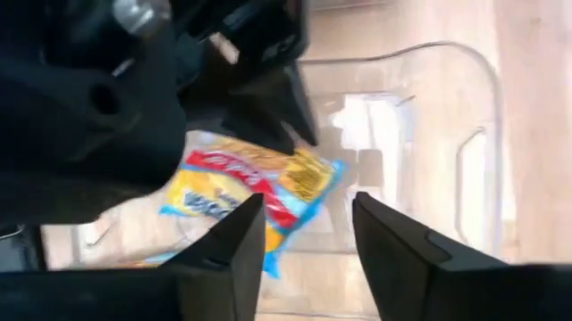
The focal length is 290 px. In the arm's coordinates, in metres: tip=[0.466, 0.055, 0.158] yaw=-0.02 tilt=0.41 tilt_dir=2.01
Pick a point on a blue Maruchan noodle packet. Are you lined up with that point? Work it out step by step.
Blue Maruchan noodle packet: at (298, 187)
Going straight down, the gripper lands at: (328, 185)
Gap right in the image ≈ -0.022 m
Gap up in the image ≈ -0.001 m
Image right, in the arm's axes = (cos(yaw), sin(yaw)) = (cos(-0.02), sin(-0.02)) = (1.000, -0.020)
Image up, in the arm's axes = (-sin(yaw), cos(yaw)) = (0.020, 1.000)
Move = gap right * image right + gap up * image up = -0.022 * (1.000, -0.020) + (-0.001) * (0.020, 1.000) = (-0.022, -0.001) m
New position = tip + move = (0.466, 0.055) + (-0.022, -0.001) = (0.444, 0.054) m
Length of the move = sqrt((-0.022)^2 + (-0.001)^2) = 0.022 m
Lined up (within 0.02 m)? 0.022 >= 0.02, so no
